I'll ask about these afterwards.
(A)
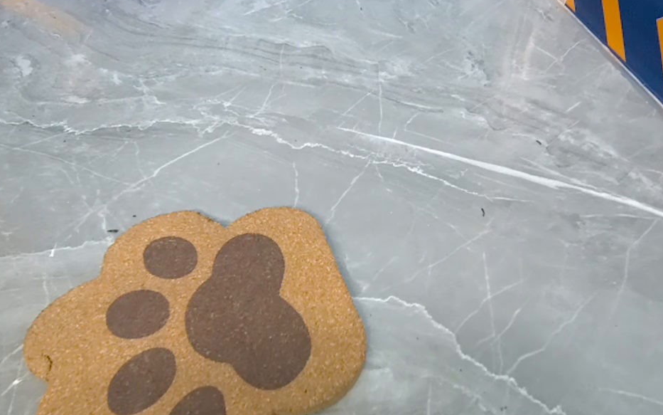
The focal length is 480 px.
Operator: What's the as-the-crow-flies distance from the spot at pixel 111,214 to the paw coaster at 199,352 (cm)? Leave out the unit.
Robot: 8.8
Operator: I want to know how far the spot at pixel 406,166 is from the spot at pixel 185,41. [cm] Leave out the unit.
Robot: 18.6
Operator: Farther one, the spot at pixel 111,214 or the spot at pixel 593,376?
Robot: spot at pixel 111,214
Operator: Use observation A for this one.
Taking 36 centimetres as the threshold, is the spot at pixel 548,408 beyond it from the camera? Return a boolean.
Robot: false
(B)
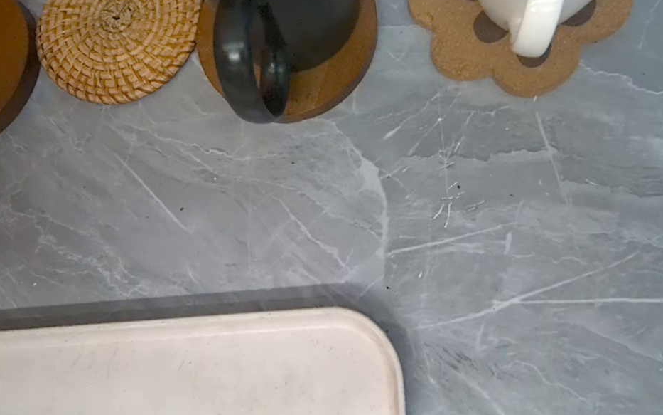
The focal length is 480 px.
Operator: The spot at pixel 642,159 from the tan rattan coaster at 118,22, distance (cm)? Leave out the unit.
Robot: 32.2
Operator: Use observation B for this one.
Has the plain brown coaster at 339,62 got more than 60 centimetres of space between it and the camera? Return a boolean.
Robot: false
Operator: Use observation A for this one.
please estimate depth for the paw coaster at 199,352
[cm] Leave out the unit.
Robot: 19.0
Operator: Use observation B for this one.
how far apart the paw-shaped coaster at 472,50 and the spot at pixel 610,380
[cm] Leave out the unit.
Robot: 17.8
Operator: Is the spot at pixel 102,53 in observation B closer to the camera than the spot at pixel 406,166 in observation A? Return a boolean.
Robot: false
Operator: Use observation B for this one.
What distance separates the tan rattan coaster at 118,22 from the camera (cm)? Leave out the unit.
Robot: 31.3
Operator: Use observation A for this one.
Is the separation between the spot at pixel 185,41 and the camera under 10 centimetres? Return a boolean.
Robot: false
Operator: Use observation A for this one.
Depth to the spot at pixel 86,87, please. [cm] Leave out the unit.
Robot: 30.7
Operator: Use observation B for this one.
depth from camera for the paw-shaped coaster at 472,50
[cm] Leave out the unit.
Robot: 26.5
